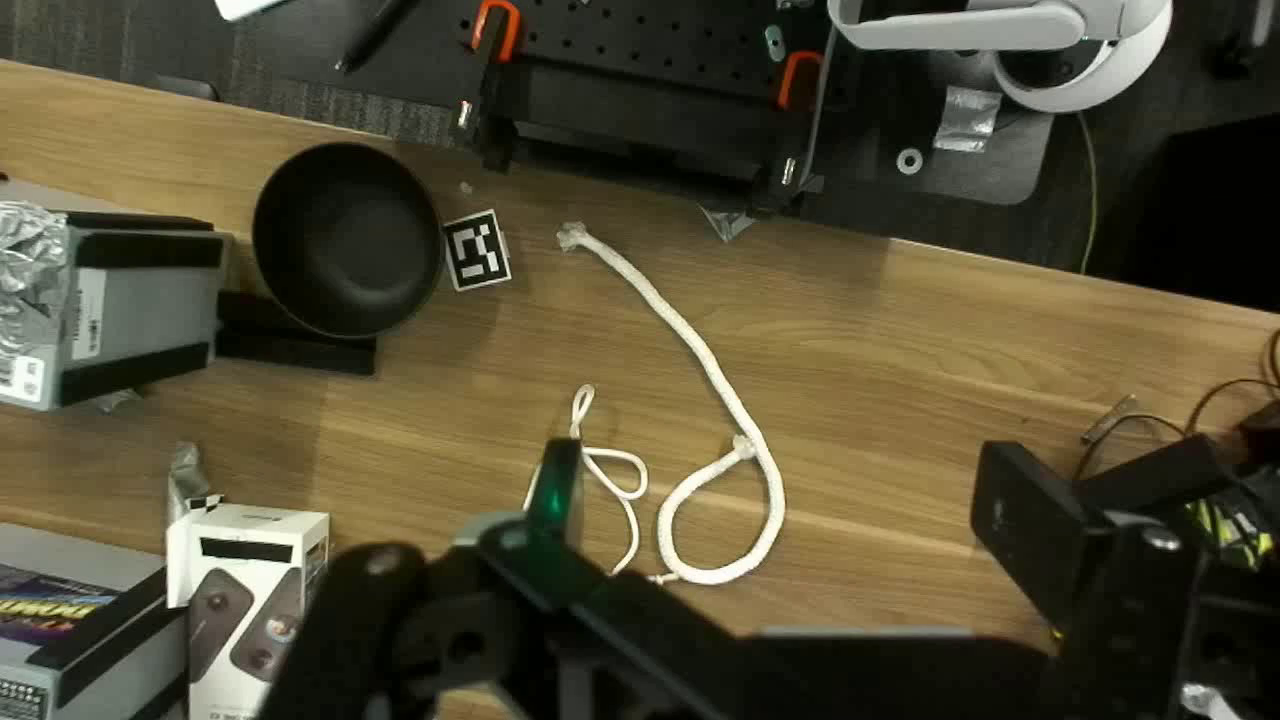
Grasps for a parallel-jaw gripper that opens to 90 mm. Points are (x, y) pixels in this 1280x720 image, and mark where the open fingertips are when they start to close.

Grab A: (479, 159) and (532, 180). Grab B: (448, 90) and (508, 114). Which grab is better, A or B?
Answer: B

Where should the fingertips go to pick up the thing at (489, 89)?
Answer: [[451, 89], [506, 110]]

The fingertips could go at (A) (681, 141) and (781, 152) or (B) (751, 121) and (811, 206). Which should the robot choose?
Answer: B

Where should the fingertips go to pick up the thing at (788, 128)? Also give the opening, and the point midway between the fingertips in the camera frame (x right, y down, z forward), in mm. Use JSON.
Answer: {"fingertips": [[760, 127], [797, 202]], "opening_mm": 63, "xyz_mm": [103, -149, 551]}

